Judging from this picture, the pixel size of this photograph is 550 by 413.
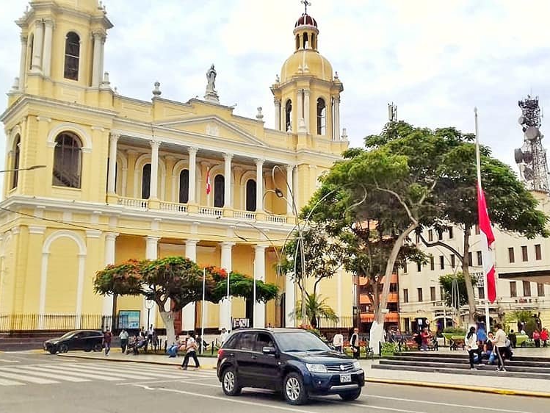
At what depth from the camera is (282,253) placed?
39811 mm

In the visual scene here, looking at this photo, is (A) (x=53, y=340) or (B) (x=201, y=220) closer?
(A) (x=53, y=340)

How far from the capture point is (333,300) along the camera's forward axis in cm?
5008

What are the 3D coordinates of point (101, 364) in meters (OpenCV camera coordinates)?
(-6.75, 6.17, 25.06)

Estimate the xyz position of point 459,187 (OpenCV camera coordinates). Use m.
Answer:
(9.13, -0.93, 31.55)

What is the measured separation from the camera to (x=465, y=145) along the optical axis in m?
30.5

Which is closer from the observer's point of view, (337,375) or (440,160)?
(337,375)

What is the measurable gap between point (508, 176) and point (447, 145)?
11.1 ft

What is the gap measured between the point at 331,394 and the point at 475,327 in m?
13.0

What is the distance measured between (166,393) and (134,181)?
3318 cm

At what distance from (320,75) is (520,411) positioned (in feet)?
148

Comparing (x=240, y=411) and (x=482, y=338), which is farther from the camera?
(x=482, y=338)

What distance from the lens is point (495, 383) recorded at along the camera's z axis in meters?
16.0

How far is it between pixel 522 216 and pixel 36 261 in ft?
89.6

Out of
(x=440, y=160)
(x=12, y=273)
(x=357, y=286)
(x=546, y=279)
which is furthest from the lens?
(x=357, y=286)

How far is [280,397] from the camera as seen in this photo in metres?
13.1

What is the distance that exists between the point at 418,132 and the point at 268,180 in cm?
2236

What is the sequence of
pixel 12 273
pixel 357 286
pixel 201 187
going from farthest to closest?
pixel 357 286
pixel 201 187
pixel 12 273

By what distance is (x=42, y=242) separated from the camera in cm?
3835

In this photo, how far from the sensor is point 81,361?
27.1 m

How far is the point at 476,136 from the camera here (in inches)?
937

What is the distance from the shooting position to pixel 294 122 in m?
52.9

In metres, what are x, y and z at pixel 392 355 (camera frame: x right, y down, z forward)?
(4.84, 6.12, 26.25)
